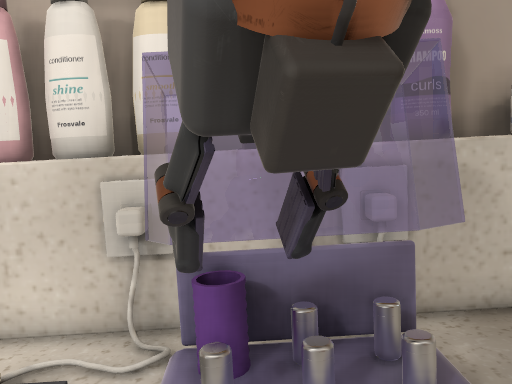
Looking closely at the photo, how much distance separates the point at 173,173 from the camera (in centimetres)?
17.4

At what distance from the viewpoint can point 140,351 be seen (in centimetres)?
42.1

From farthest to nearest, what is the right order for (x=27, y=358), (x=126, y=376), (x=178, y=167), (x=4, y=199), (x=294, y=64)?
1. (x=4, y=199)
2. (x=27, y=358)
3. (x=126, y=376)
4. (x=178, y=167)
5. (x=294, y=64)

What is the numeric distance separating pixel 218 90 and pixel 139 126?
0.382 metres

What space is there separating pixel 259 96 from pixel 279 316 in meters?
0.238

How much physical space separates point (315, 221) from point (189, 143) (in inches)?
3.09

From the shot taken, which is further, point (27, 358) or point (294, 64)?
point (27, 358)

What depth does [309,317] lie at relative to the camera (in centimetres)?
28.3

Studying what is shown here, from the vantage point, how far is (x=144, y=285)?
463mm

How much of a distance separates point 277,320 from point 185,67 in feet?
0.810

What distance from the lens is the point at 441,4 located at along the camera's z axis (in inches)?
18.52

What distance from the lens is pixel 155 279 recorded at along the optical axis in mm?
463

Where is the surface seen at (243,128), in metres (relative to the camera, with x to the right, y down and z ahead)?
(-0.004, -0.020, 0.135)

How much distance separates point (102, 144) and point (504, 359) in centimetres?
43.8

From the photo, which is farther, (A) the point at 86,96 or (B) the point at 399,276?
(A) the point at 86,96

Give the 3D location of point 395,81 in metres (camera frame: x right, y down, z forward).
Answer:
(0.035, -0.027, 0.107)

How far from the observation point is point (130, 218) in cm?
41.6

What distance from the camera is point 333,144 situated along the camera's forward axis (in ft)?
0.390

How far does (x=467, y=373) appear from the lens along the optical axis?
0.351 m

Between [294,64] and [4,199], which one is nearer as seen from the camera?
[294,64]

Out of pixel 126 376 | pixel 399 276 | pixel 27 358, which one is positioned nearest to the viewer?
pixel 399 276

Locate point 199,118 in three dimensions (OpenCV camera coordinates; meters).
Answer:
(-0.017, -0.022, 0.129)

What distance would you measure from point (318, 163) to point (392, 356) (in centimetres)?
21.3
